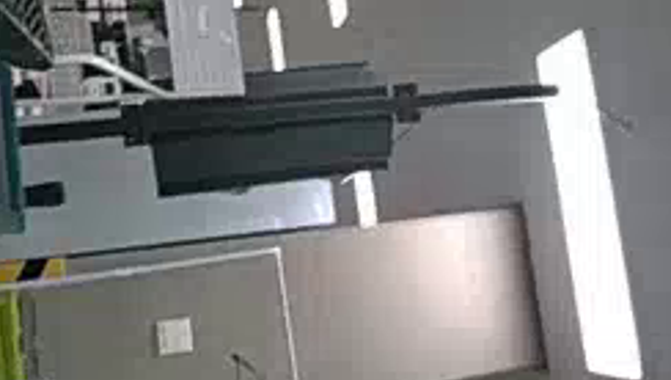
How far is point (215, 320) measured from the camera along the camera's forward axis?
227.5 centimetres

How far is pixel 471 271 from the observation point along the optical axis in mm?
2590

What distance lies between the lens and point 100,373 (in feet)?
7.021

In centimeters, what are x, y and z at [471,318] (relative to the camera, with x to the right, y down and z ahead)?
(57.3, 54.6, 255.2)

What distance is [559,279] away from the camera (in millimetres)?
2493

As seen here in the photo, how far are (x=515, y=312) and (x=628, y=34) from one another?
1182 millimetres

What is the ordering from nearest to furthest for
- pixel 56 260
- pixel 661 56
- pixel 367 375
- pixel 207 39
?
pixel 207 39
pixel 661 56
pixel 56 260
pixel 367 375

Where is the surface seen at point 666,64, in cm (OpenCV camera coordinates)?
(104.4, -39.3, 197.8)

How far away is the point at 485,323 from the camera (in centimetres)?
256.2

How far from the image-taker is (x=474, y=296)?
101.25 inches

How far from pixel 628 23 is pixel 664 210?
0.647 metres

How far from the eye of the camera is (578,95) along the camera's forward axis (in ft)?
7.358

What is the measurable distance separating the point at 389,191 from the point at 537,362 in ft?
5.962

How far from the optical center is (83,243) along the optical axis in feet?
7.329

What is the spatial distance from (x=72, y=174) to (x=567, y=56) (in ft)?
6.325

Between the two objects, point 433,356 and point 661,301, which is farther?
point 433,356

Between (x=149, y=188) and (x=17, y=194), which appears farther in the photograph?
(x=149, y=188)

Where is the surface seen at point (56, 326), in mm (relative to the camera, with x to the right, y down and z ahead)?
(-1045, 509, 2137)

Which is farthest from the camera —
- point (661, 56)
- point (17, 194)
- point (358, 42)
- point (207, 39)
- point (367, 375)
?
point (358, 42)

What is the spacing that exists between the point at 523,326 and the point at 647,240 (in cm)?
72.2

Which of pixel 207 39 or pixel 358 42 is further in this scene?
pixel 358 42

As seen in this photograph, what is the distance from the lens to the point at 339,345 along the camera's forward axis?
238.8cm

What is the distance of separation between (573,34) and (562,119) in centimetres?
31.1
